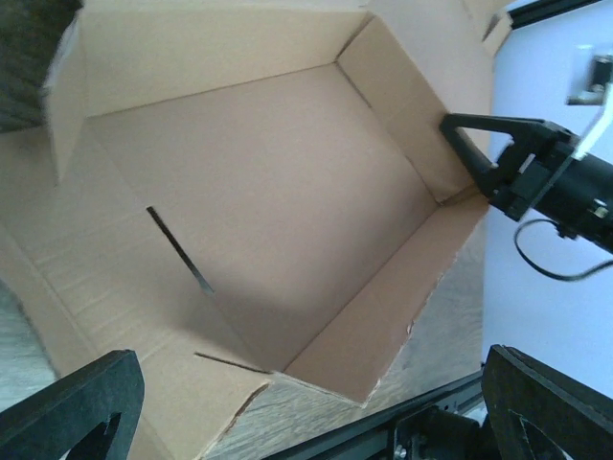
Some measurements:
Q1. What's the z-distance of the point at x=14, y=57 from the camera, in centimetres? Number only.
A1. 18.3

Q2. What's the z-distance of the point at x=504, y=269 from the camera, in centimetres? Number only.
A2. 75.8

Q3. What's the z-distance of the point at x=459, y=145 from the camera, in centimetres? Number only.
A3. 33.2

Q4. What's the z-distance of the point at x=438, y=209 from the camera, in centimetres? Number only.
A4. 39.6

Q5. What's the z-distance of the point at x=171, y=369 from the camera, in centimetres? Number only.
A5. 19.7

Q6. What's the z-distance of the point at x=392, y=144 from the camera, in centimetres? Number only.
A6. 38.6

